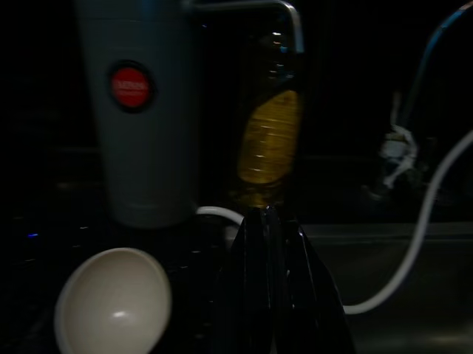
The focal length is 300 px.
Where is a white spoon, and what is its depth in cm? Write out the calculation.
Pixel: (112, 299)
Endpoints: (58, 300), (171, 300)
Size in the image = 171 - 58 = 113 px
Actual size ≈ 7.2 cm
Distance from the camera = focal length × actual size / size in the image = 300 × 7.2 / 113 = 19.1 cm
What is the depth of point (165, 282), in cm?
19.8
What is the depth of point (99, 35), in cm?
25.5
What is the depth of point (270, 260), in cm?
7.7
